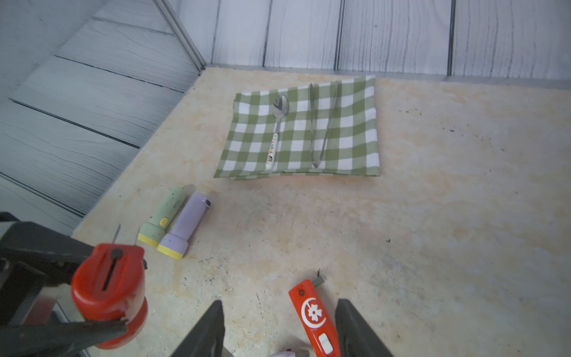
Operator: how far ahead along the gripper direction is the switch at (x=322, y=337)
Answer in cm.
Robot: About 7.4 cm
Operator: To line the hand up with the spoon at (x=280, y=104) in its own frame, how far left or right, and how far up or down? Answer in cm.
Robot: Left by 0.7 cm, up by 4.8 cm
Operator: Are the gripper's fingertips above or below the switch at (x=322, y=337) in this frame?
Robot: Above
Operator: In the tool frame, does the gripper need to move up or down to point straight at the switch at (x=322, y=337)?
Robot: Down
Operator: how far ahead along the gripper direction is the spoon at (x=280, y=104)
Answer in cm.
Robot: About 39.9 cm
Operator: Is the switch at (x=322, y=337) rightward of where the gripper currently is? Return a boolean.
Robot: True
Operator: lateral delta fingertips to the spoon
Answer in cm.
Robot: Left by 0.7 cm
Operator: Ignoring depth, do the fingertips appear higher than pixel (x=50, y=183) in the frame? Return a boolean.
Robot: False
